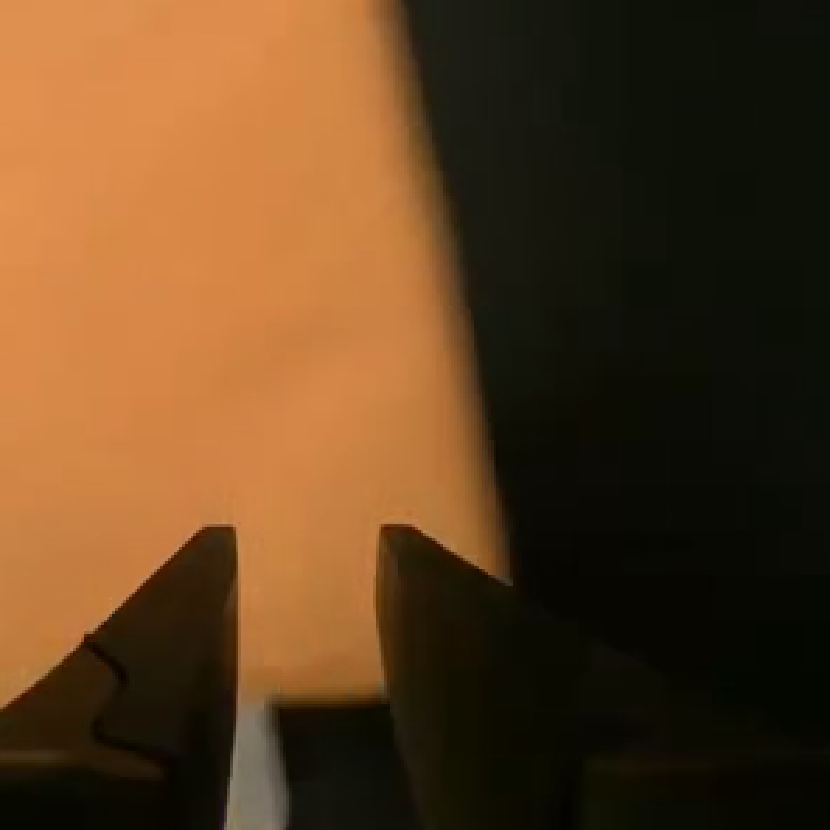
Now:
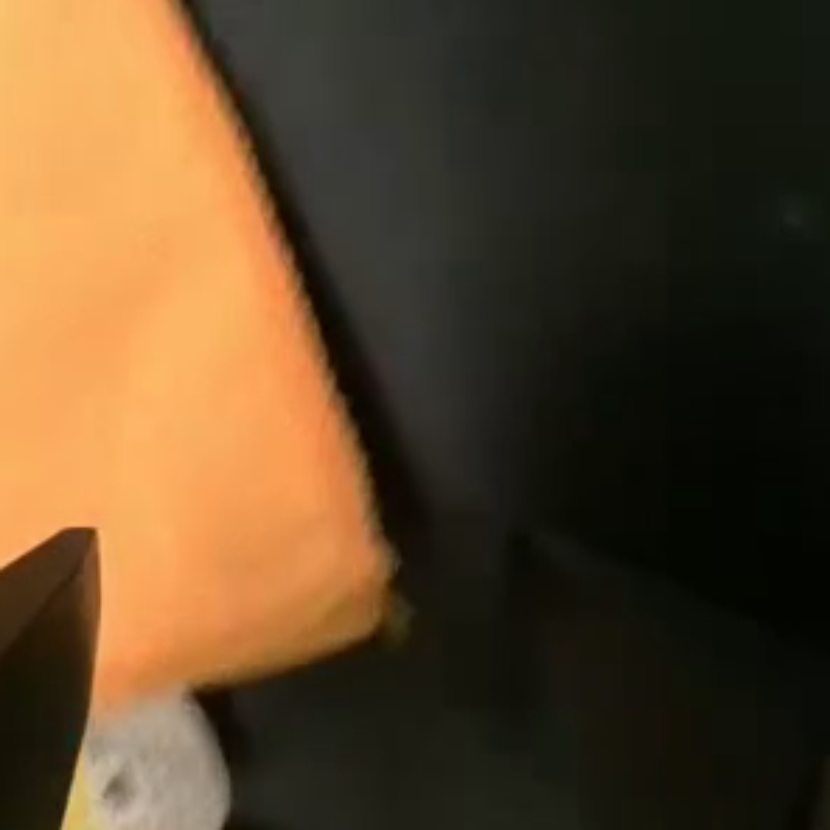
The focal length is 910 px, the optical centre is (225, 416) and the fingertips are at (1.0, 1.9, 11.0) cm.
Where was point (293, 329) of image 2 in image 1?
[453, 383]
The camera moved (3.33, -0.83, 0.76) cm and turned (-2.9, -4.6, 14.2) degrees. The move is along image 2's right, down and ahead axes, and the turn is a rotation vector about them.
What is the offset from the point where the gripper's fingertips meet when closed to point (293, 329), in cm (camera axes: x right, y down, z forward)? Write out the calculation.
Match in image 1: (453, 383)
Lens distortion: small
Without the rotation = (453, 383) rotated by (2.9, 4.6, -14.2) degrees = (512, 270)
Shift in x = 512 - 293 = 219 px
Pixels from centre = 512 - 225 = 287 px
Depth = (focal length · move right - pixels from centre · move ahead) / shift = (910 · 3.33 - 287 · 0.76) / 219 = (3030.3 - 218.12) / 219 = 2812.18 / 219 = 12.8 cm
Right of the camera = (x - centre x) · depth / focal length = (293 - 225) · 12.8 / 910 = 1.0 cm
Down from the camera = (y - centre y) · depth / focal length = (329 - 416) · 12.8 / 910 = -1.2 cm
From the fingertips = (right, down, depth) - fingertips = (1.0, -1.2, 12.8) - (1.0, 1.9, 11.0) = (0.0, -3.1, 1.8) cm
Between the fingers? no
